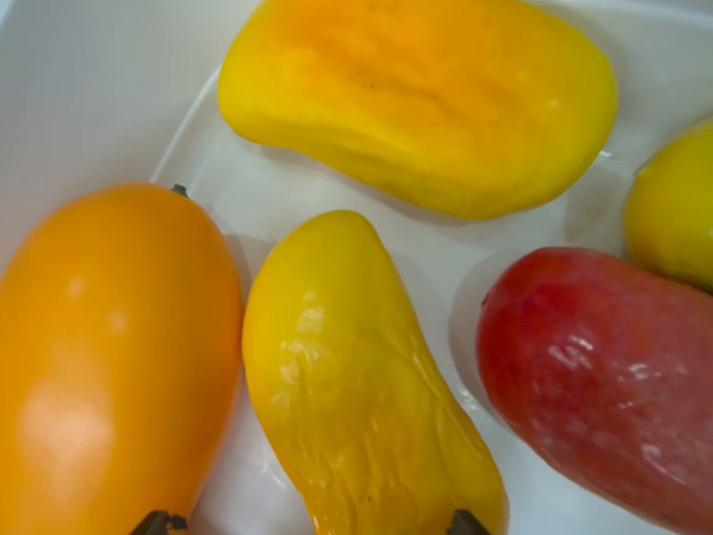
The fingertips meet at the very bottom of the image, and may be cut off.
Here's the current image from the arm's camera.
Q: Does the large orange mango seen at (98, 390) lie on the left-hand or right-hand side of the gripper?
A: I'd say left.
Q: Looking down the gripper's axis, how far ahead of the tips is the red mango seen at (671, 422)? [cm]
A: Around 1 cm to go.
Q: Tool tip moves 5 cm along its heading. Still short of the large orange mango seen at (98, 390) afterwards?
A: nope
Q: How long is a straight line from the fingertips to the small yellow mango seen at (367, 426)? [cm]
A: I estimate 3 cm.
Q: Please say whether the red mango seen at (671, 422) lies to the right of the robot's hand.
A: yep
